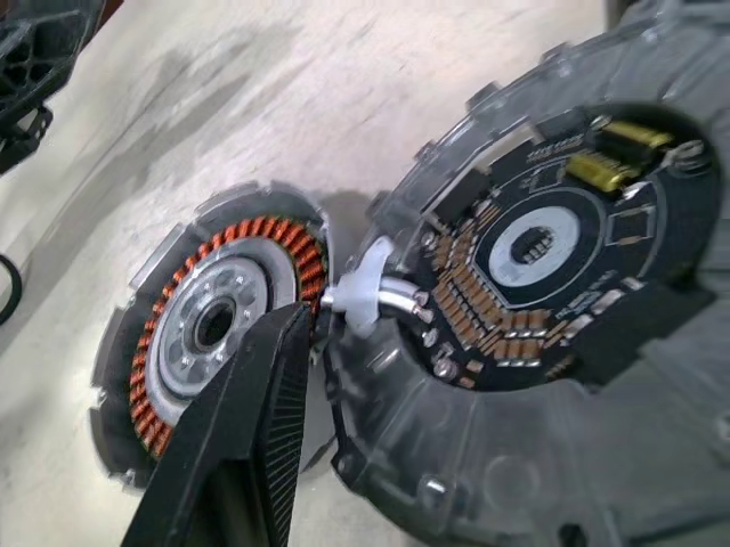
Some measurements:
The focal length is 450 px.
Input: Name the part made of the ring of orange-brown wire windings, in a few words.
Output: motor stator coils
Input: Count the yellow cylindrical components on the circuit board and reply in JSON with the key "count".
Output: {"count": 2}
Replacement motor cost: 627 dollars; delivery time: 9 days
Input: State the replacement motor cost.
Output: 627 dollars
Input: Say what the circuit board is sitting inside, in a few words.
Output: the large grey plastic housing
Input: What's the additional depth of the point at (149,448) compared with the point at (724,52), in metres? A rough figure will do. Digits only.
Output: 0.06
